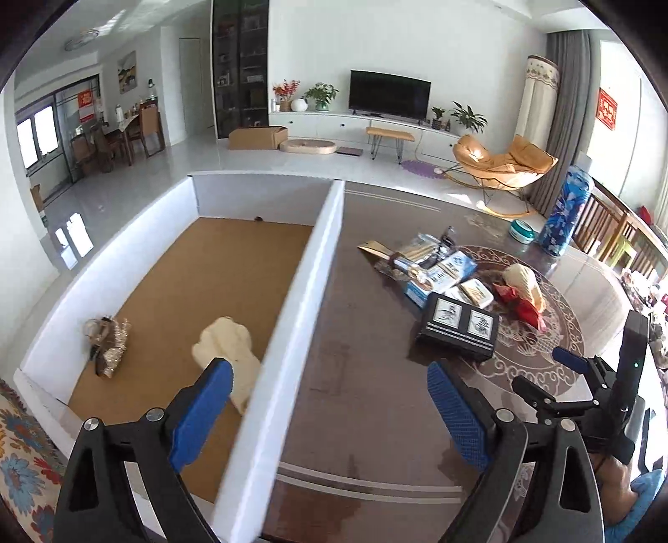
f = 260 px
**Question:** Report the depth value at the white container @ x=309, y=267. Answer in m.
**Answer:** Roughly 0.239 metres from the viewpoint.

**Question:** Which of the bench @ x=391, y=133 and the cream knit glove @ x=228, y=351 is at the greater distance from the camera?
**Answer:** Looks like the bench.

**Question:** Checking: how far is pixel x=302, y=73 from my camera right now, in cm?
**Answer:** Maybe 218.3 centimetres.

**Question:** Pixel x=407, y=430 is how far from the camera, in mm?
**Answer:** 229 millimetres, roughly.

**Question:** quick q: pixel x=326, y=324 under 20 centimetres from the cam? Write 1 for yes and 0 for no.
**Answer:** 0

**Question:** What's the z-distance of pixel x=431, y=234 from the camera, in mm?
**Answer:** 485 millimetres, roughly.

